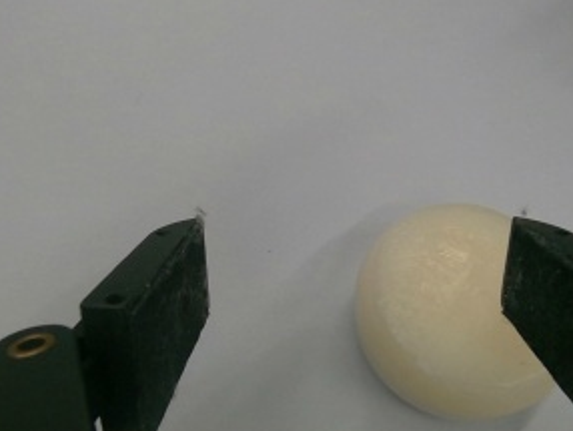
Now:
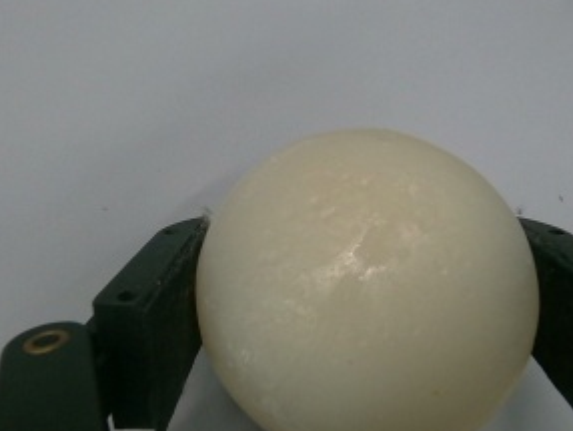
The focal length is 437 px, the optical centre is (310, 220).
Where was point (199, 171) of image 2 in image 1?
[334, 229]
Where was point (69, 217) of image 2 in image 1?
[244, 255]
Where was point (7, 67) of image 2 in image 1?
[192, 147]
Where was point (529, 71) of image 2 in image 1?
[568, 173]
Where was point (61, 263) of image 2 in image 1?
[241, 286]
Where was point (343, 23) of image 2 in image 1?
[430, 131]
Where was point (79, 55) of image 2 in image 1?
[242, 142]
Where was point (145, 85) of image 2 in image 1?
[291, 166]
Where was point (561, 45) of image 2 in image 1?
out of view
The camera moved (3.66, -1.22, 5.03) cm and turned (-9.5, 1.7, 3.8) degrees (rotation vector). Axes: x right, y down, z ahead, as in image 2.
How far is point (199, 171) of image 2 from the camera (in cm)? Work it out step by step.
Match in image 1: (334, 229)
Lens distortion: small
Without the rotation = (334, 229) rotated by (9.5, -1.7, -3.8) degrees = (319, 155)
Shift in x = 319 − 199 = 120 px
Pixels from centre = 319 − 310 = 9 px
Depth = (focal length × move right − pixels from centre × move ahead) / shift = (437 × 3.66 − 9 × 5.03) / 120 = (1599.42 − 45.27) / 120 = 1554.15 / 120 = 13.0 cm
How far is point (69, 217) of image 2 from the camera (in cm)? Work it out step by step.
Match in image 1: (244, 255)
Lens distortion: small
Without the rotation = (244, 255) rotated by (9.5, -1.7, -3.8) degrees = (231, 187)
Shift in x = 231 − 69 = 162 px
Pixels from centre = 231 − 310 = -79 px
Depth = (focal length × move right − pixels from centre × move ahead) / shift = (437 × 3.66 − (-79) × 5.03) / 162 = (1599.42 − (-397.37)) / 162 = 1996.79 / 162 = 12.3 cm
